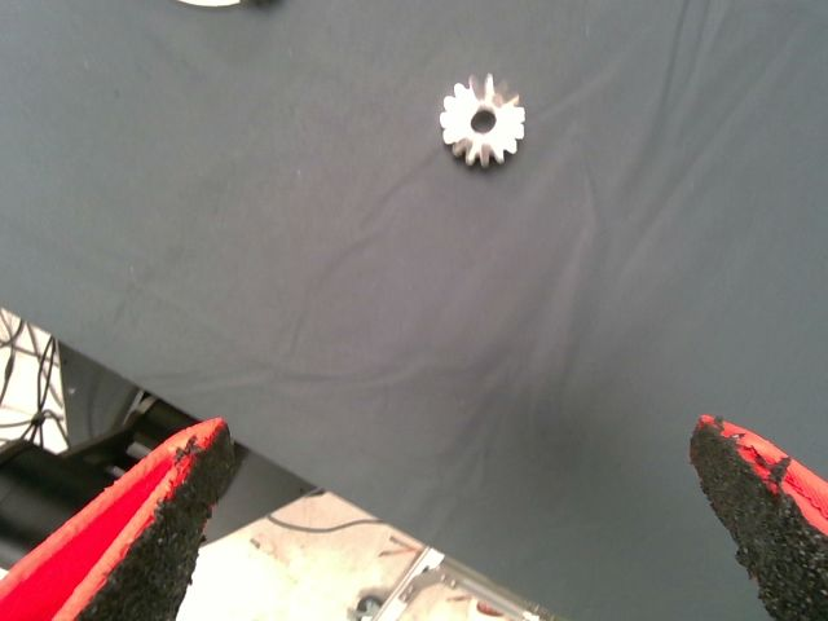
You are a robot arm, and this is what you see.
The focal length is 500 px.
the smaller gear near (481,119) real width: 5.3 centimetres
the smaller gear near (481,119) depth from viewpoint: 31.4 centimetres
